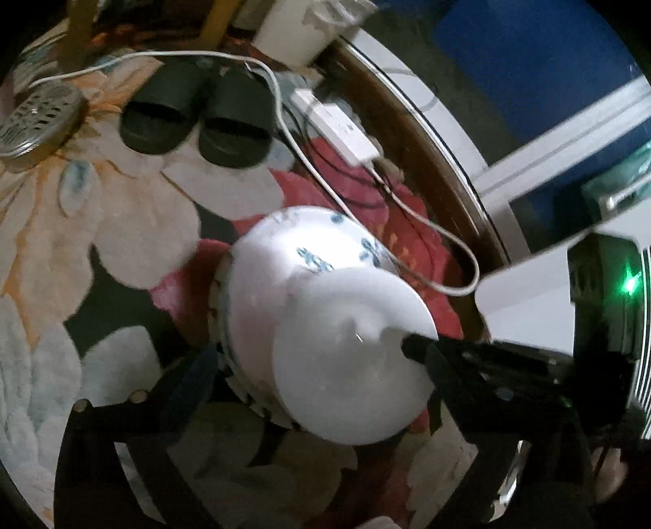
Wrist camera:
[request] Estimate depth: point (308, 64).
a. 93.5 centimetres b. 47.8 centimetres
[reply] b.
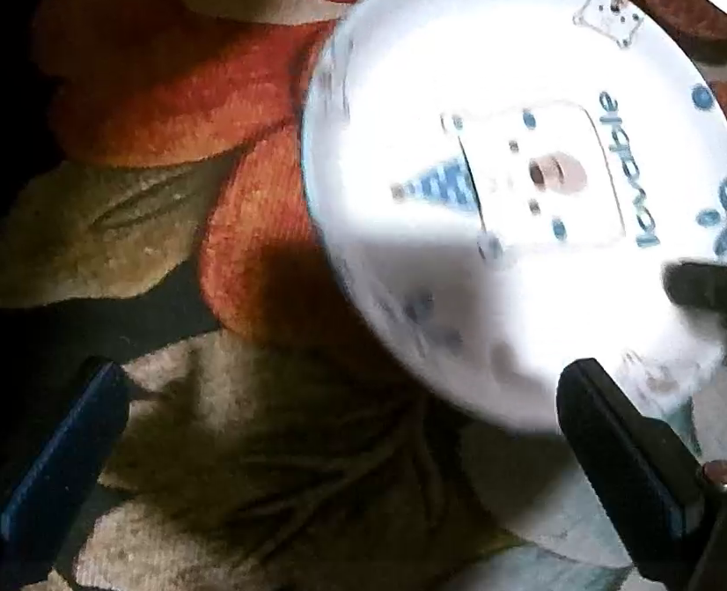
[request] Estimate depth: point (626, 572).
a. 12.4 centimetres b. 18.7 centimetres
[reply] b.
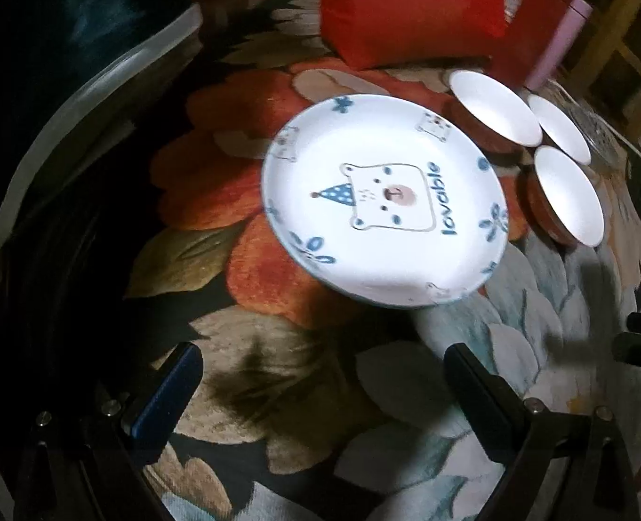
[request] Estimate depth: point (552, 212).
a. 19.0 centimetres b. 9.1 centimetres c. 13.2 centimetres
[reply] a.
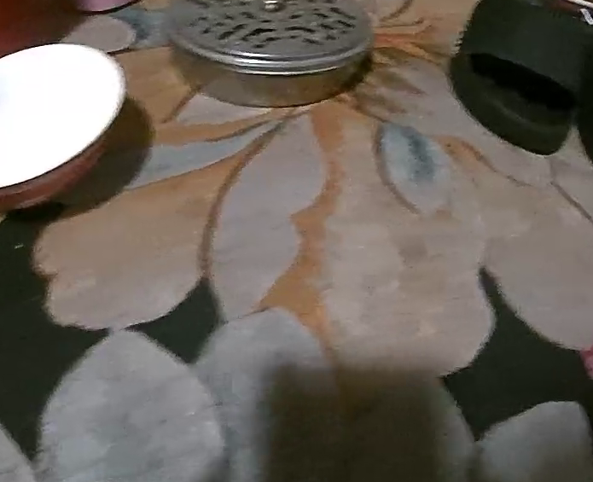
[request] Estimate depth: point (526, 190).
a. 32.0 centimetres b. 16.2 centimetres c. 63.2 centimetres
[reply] a.
